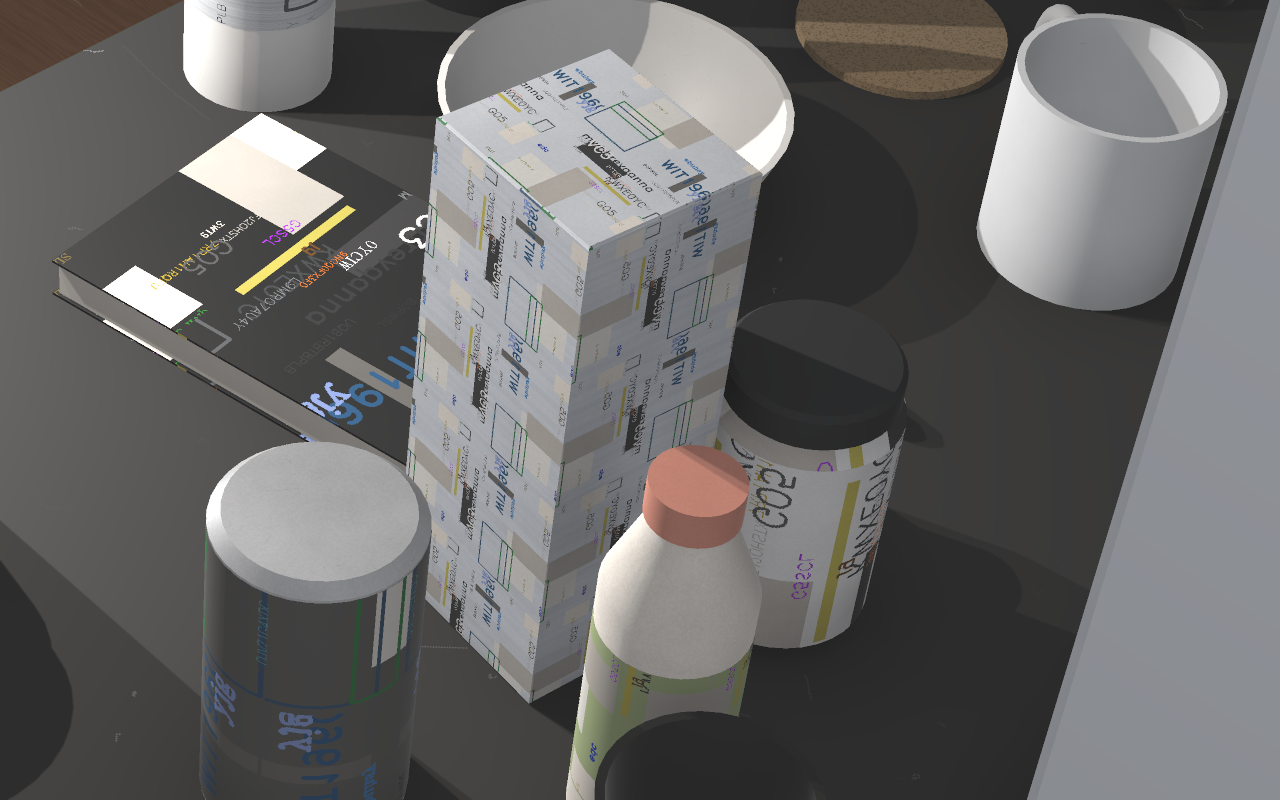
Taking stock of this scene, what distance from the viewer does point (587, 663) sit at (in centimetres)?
94.9

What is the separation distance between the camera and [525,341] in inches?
36.95

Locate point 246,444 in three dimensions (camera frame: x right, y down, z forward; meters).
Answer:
(-0.139, 0.016, 1.099)

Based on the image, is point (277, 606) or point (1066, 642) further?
point (1066, 642)

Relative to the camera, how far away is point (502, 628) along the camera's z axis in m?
1.018

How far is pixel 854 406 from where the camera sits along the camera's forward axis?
38.84 inches

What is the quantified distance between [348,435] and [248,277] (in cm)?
8.7

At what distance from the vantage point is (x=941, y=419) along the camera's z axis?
3.776 feet

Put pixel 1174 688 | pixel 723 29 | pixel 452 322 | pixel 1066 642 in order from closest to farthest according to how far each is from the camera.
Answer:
pixel 1174 688 < pixel 452 322 < pixel 1066 642 < pixel 723 29

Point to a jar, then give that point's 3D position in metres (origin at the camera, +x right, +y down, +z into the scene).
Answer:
(813, 458), at (0.055, 0.019, 0.992)

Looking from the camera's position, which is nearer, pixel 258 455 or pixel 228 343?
pixel 258 455

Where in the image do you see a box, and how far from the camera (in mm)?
[565,343], 921 mm

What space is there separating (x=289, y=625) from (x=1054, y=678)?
29.6cm

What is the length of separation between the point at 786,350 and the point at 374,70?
0.331 meters

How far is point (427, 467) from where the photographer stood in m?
1.017

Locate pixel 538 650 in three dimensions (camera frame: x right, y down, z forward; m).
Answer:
(-0.033, 0.081, 1.007)

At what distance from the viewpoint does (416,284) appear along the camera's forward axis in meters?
1.148

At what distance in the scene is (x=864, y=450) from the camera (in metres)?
0.997

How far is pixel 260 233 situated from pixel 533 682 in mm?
236
